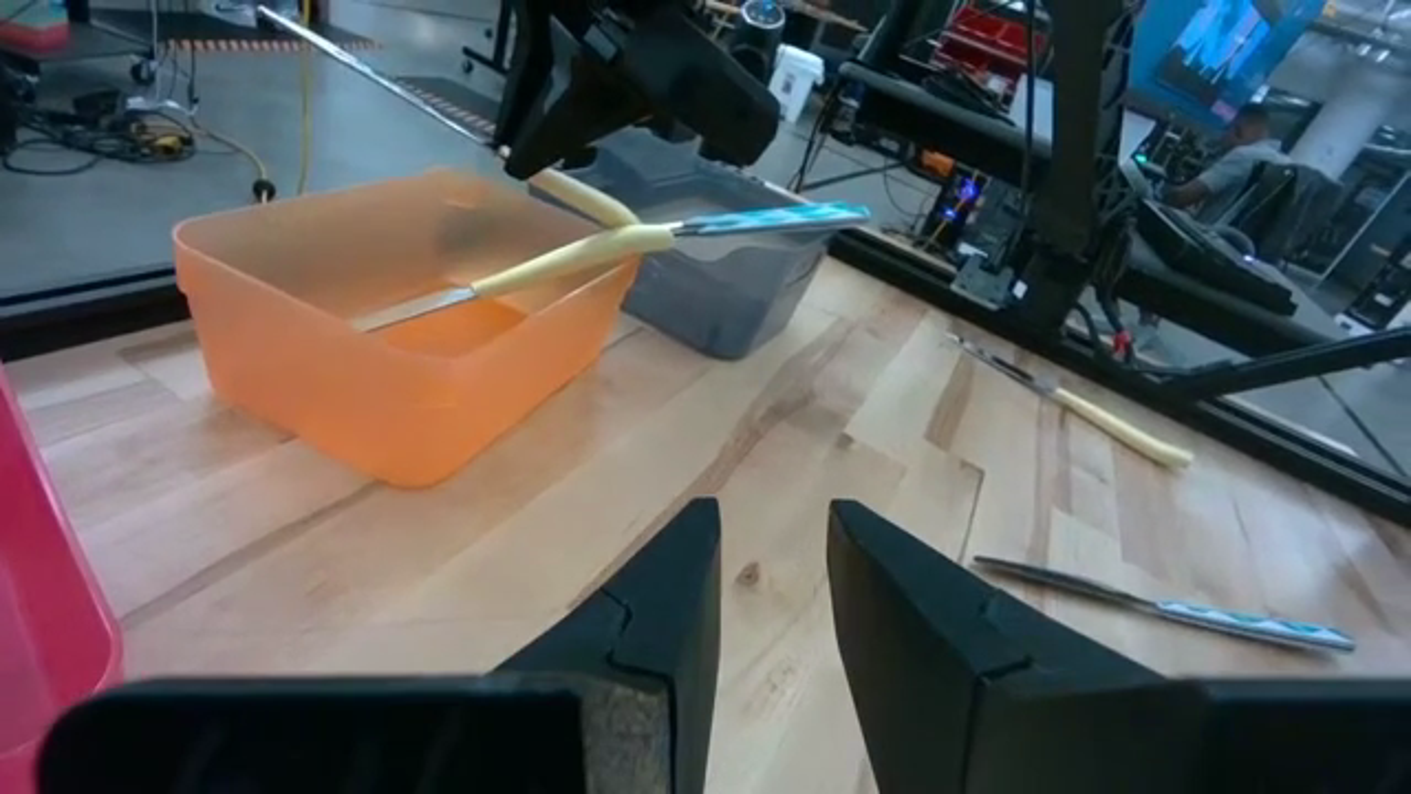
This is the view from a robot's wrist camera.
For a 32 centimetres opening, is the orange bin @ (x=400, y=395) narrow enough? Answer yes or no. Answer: yes
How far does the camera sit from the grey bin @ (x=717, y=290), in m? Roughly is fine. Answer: 0.44 metres
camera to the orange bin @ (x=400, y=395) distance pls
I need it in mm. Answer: 252 millimetres
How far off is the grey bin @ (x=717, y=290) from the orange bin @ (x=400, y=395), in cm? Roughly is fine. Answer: 23 centimetres
